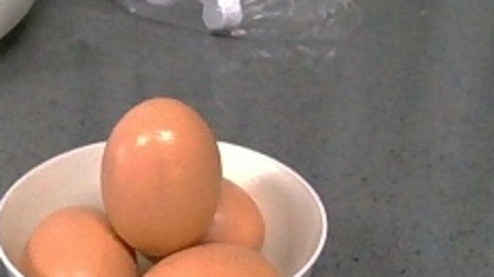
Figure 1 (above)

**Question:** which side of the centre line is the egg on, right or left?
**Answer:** Left.

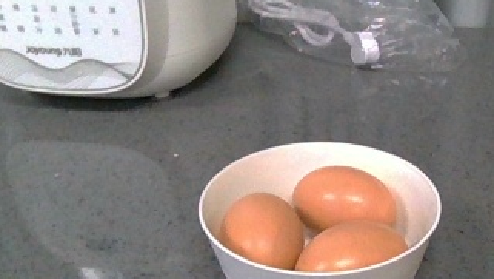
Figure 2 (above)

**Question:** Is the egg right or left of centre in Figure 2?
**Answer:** Right.

